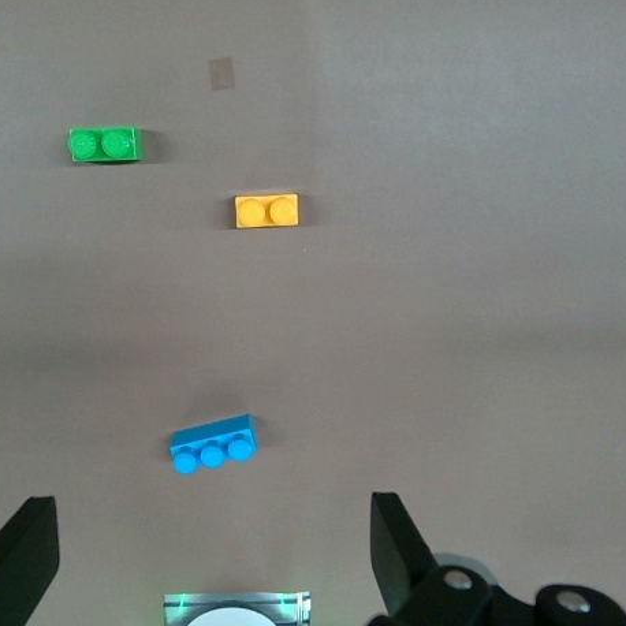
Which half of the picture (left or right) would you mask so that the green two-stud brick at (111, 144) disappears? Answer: Left.
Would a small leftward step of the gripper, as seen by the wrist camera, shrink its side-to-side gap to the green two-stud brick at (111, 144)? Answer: Yes.
